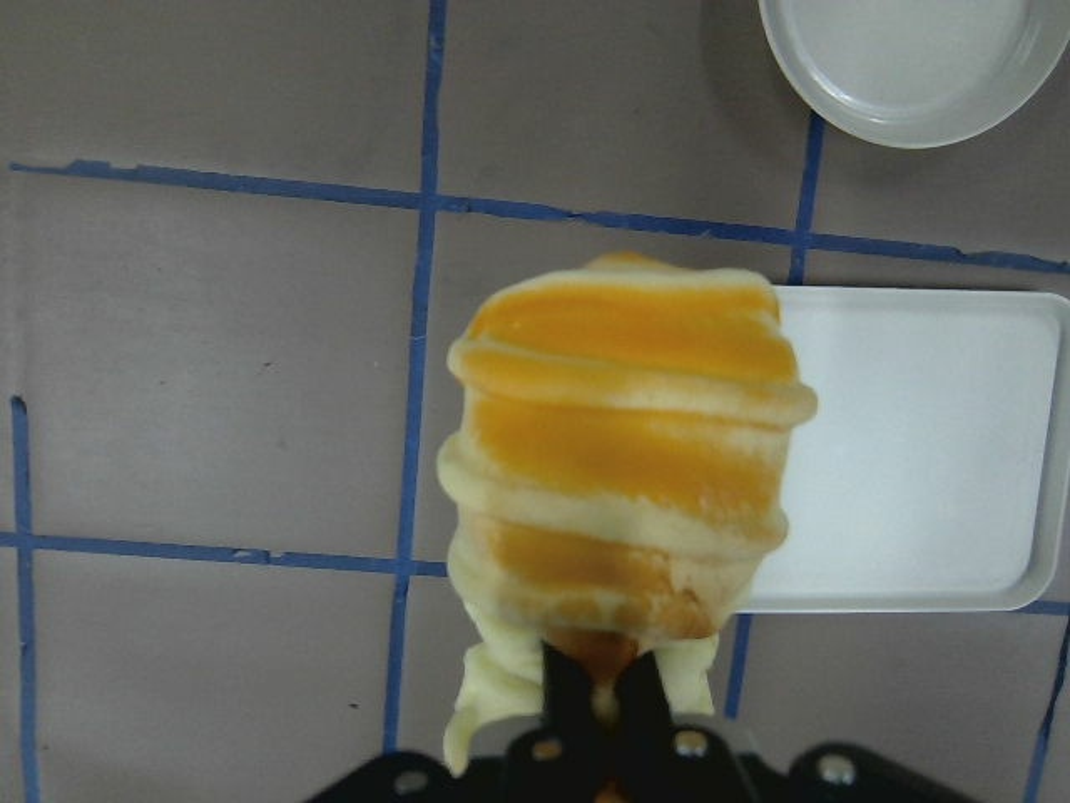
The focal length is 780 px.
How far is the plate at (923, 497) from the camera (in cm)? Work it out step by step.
Physical span ≈ 22.2 cm
Edge pixels: (905, 609), (913, 290)
Span in pixels = √((913 - 905)² + (609 - 290)²) = 319 px
Distance = focal length · physical span / span in pixels = 780 · 22.2 / 319 = 54.3 cm
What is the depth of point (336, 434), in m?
0.50
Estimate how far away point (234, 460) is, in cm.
50.2
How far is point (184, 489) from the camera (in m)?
0.50
